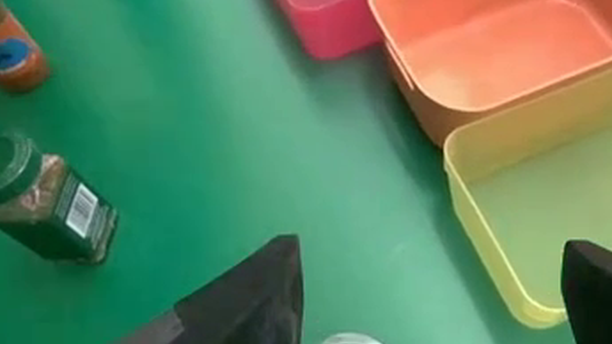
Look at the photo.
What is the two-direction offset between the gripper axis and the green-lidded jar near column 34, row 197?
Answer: 0.210 m left / 0.079 m down.
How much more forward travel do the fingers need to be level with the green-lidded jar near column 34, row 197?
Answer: 0.206 m.
